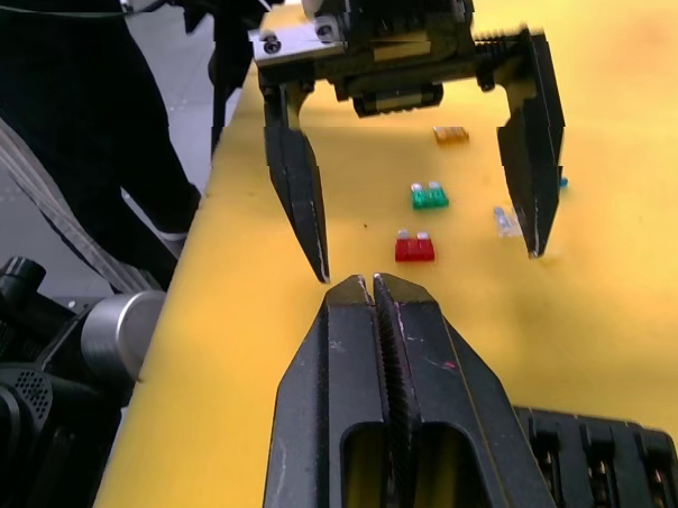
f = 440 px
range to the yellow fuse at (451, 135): 255 mm
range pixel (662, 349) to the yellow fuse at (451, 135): 149 mm
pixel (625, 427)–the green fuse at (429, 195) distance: 130 mm
